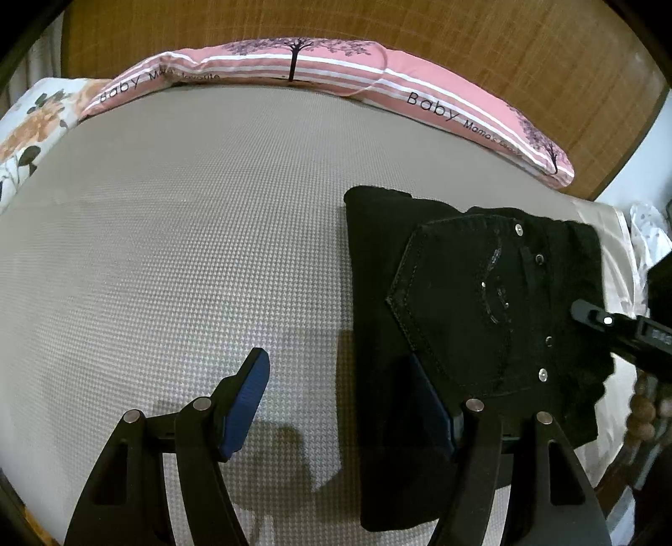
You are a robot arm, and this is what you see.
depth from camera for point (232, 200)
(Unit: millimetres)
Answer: approx. 189 mm
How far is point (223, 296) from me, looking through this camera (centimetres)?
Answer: approx. 15.0 cm
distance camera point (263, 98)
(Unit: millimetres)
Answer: approx. 294 mm
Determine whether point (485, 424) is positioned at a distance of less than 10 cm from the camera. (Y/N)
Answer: Y
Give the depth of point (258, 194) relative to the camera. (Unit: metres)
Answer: approx. 0.198 m
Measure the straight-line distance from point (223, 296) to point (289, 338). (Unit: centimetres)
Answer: approx. 4.9 cm
